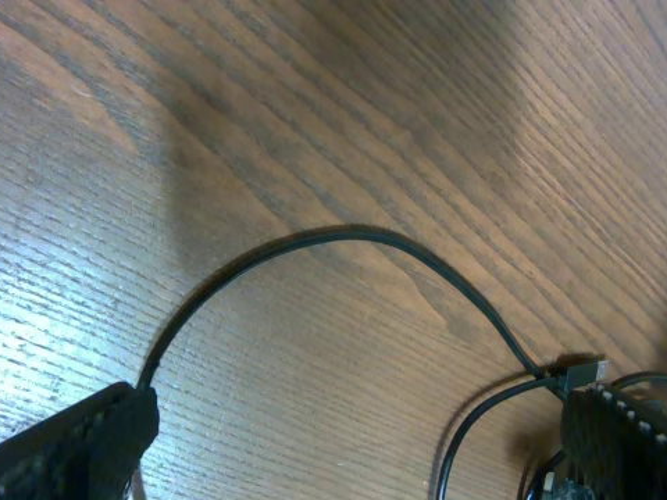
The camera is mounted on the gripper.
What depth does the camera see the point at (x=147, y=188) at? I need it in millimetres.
176 mm
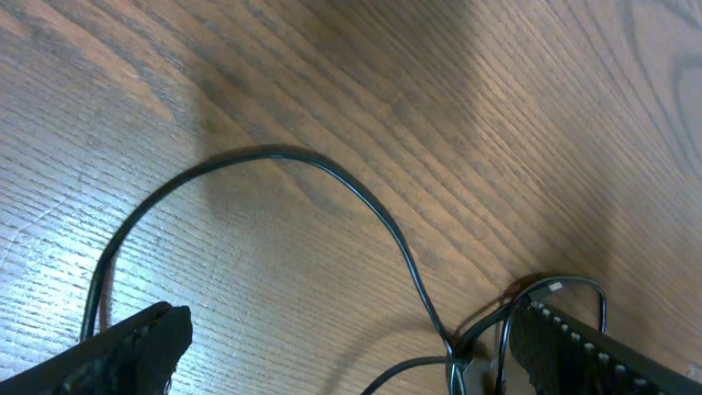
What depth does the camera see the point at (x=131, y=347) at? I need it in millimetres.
75 mm
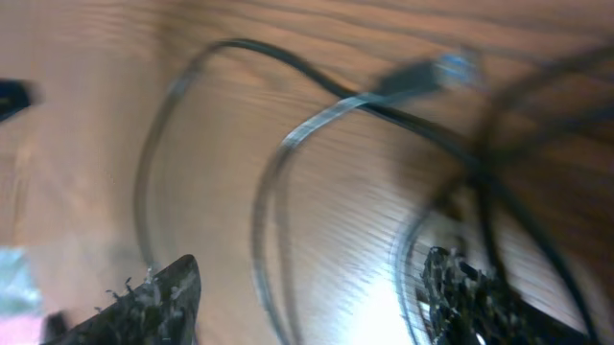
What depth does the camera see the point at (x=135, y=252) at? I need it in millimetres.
308 mm
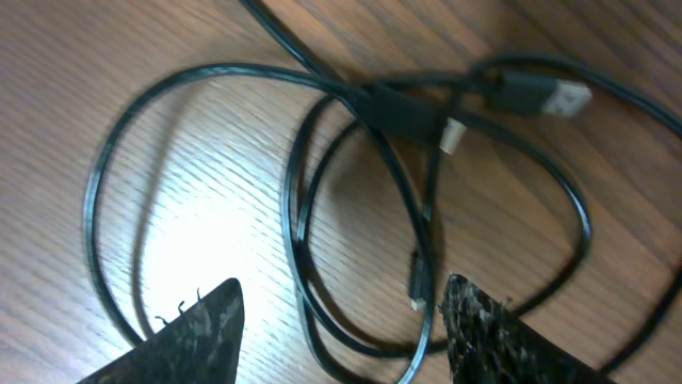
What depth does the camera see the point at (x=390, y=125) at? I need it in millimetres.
134 mm
